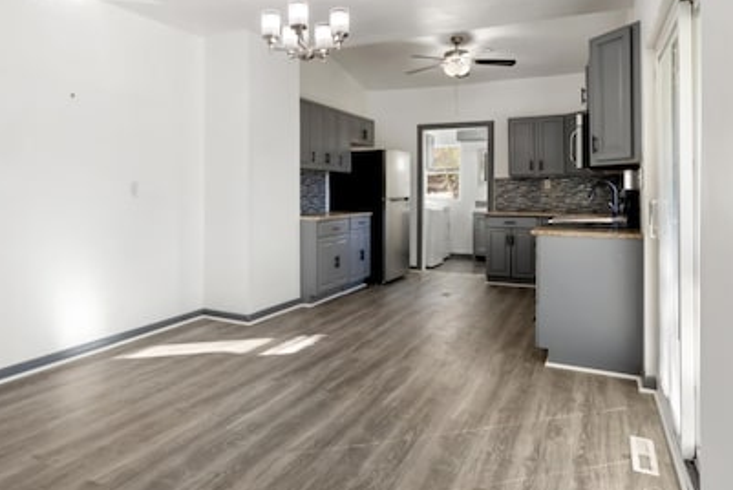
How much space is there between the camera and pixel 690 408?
2.46m

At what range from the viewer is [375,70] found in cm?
734

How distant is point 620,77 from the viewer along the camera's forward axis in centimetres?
333

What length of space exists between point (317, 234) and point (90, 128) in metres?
2.58

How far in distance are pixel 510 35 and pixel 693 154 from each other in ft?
12.4

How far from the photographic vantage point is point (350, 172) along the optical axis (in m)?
7.16

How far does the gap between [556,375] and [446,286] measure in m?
3.34

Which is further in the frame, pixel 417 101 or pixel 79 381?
pixel 417 101

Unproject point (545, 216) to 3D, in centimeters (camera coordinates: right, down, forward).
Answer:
(220, -38, 699)

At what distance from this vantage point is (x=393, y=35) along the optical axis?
5.02m

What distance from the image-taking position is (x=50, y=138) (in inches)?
137

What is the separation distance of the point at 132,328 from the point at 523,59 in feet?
17.8

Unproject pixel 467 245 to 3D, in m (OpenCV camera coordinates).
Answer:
(1.75, -0.02, 9.91)

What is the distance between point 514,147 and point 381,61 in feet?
6.97

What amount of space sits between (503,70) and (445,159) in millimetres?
2973

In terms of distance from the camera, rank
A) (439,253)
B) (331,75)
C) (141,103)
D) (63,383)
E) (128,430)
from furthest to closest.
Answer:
(439,253) > (331,75) > (141,103) > (63,383) > (128,430)

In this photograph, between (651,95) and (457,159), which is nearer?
(651,95)

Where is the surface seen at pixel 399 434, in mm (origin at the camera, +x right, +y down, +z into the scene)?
(148, 926, 2825)

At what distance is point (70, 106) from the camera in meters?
3.60

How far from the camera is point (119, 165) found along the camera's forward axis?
406cm

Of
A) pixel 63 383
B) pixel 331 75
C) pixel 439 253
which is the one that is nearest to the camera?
pixel 63 383

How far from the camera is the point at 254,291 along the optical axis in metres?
4.95

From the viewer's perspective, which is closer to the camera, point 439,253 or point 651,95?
point 651,95
